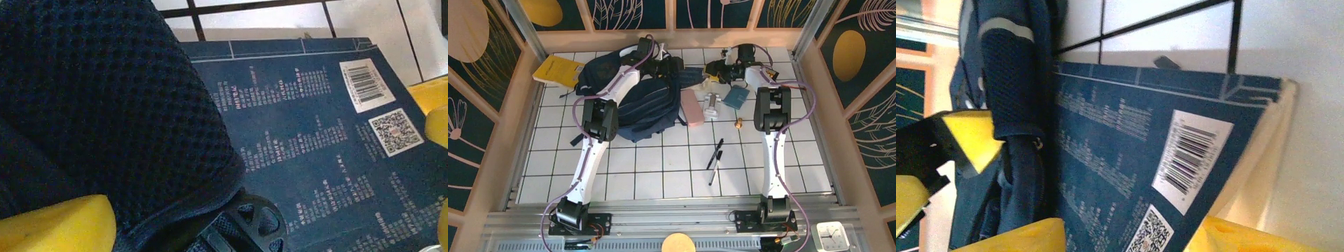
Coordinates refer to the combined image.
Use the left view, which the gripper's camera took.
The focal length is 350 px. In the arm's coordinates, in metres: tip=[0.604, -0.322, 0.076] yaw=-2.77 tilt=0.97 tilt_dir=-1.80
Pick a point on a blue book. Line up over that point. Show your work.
Blue book: at (323, 157)
Where the gripper would land: (176, 206)
Gap right in the picture ≈ 0.072 m
Gap up in the picture ≈ 0.022 m
Picture right, in the arm's axes = (cos(yaw), sin(yaw)) = (cos(-2.77), sin(-2.77)) = (-0.932, -0.363)
Picture up, in the arm's axes = (-sin(yaw), cos(yaw)) = (0.363, -0.932)
Move = gap right · picture right + gap up · picture up = 0.072 · (-0.932, -0.363) + 0.022 · (0.363, -0.932) = (-0.059, -0.047) m
New position = tip + move = (0.604, -0.322) + (-0.059, -0.047) = (0.545, -0.369) m
Length of the move = √((-0.059)² + (-0.047)²) = 0.075 m
Already lined up (within 0.02 m)? 0.075 ≥ 0.02, so no
